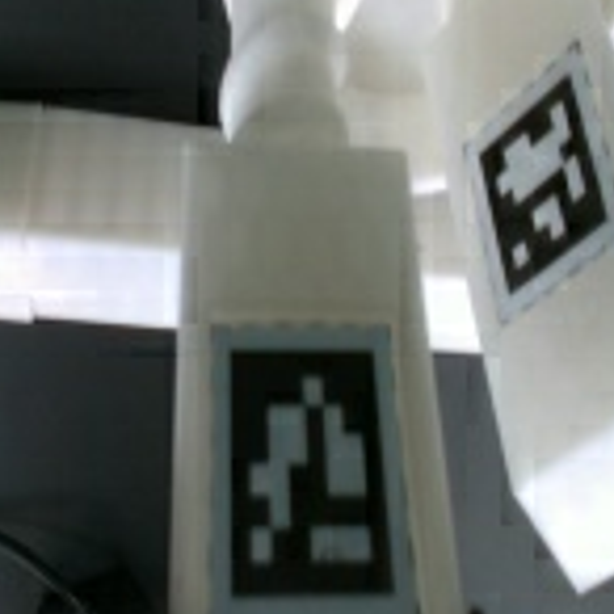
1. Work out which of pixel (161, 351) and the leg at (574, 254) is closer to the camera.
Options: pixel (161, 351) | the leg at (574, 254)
the leg at (574, 254)
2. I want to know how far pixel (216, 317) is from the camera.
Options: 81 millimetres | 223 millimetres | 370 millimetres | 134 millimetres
81 millimetres
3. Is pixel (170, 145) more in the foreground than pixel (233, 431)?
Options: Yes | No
No
